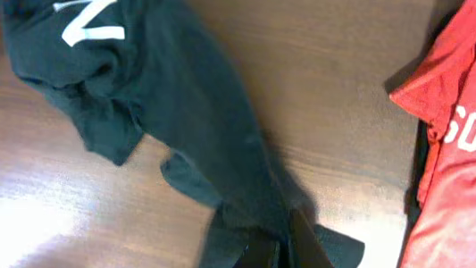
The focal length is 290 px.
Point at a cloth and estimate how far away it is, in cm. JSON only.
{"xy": [112, 49], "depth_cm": 38.2}
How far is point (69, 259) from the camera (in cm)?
43.2
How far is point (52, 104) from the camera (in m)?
0.42
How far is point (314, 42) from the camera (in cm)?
43.0
